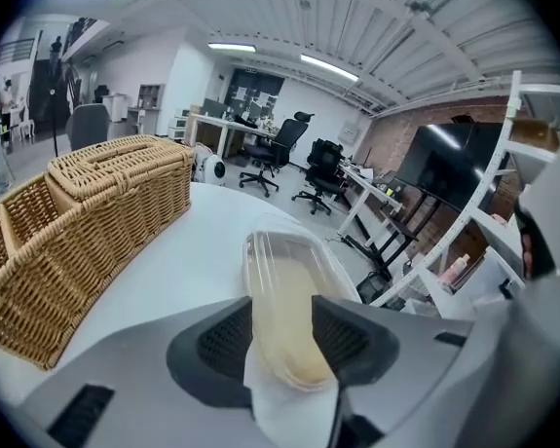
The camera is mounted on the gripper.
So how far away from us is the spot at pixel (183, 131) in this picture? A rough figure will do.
About 10 ft
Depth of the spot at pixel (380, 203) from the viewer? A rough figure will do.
About 7 ft
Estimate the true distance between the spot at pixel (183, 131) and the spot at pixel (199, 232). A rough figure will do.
About 14 ft
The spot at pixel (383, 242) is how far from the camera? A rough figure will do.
About 6 ft
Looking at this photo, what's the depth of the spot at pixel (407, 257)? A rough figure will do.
About 4 ft
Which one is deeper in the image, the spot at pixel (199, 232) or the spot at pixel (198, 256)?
The spot at pixel (199, 232)
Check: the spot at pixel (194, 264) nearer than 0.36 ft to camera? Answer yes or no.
No
